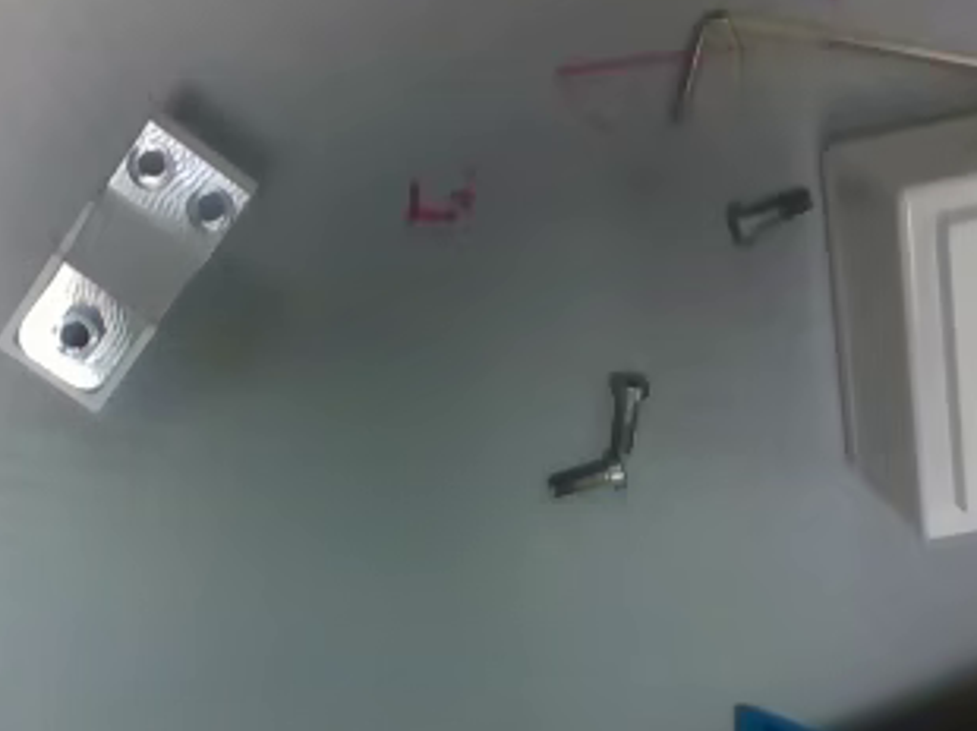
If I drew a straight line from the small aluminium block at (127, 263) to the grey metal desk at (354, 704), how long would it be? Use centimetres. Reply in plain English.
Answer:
Somewhere around 11.1 centimeters.
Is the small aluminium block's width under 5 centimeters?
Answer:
yes
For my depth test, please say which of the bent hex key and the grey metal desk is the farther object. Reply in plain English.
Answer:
That's the grey metal desk.
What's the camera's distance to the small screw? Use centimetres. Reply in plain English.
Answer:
I'd estimate 36.0 centimeters.
